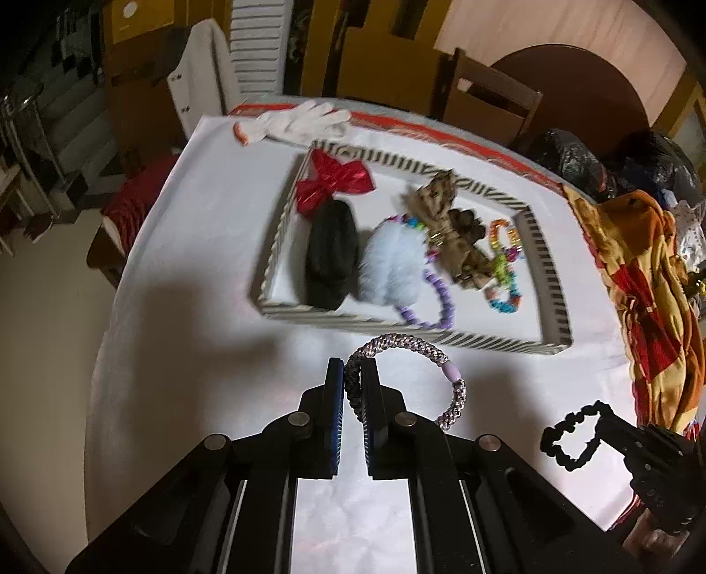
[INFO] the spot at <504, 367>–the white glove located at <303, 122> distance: 43.8 centimetres.
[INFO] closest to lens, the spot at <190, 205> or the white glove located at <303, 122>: The spot at <190, 205>.
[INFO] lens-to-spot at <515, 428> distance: 21.6 centimetres.
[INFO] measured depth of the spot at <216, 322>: 21.0 centimetres.
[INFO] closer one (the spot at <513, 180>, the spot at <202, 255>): The spot at <202, 255>.
